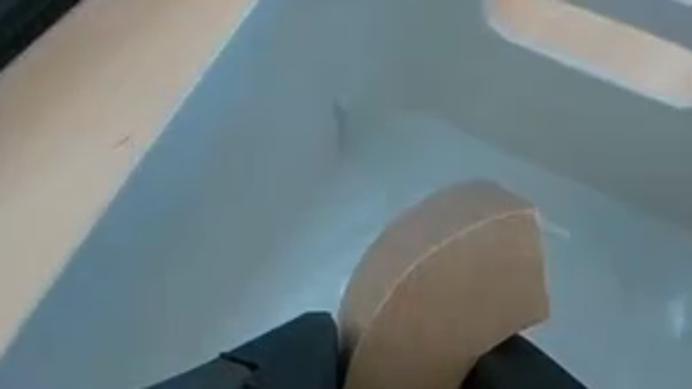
- Which is farther away in this picture, point x=424, y=159 or point x=141, y=256? Tell me briefly.
- Looks like point x=424, y=159.
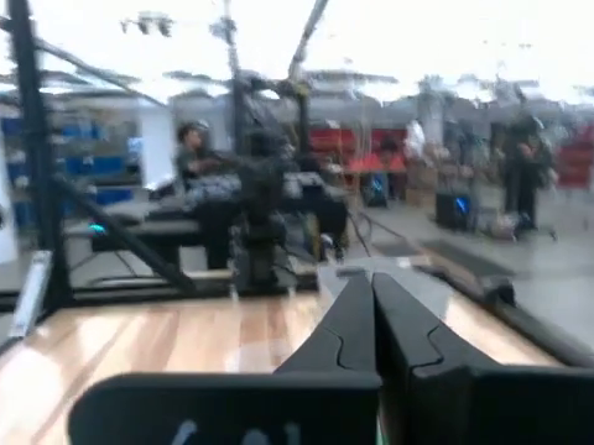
- Which is farther away in this picture, point x=12, y=308 or point x=162, y=139? Tell me briefly.
- Looks like point x=162, y=139.
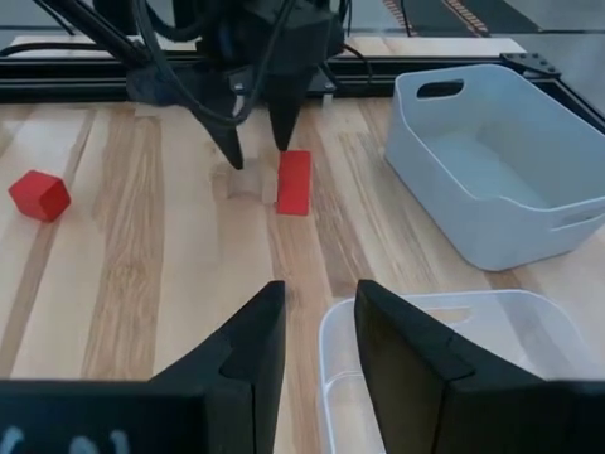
- Which is farther away in this picture, point x=195, y=310 or point x=514, y=30? Tell me briefly.
- Looks like point x=514, y=30.
